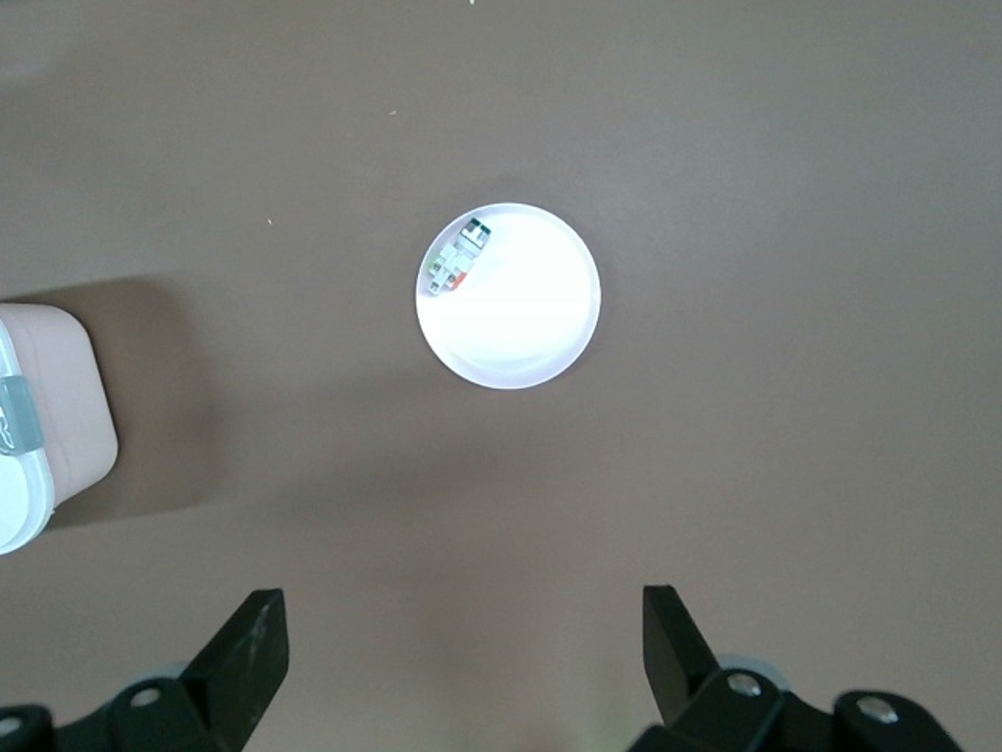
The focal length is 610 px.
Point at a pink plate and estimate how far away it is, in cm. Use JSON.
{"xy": [526, 320], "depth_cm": 62.5}
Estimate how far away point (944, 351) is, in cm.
61.7
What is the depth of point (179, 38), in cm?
59.7
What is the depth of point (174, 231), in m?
0.627
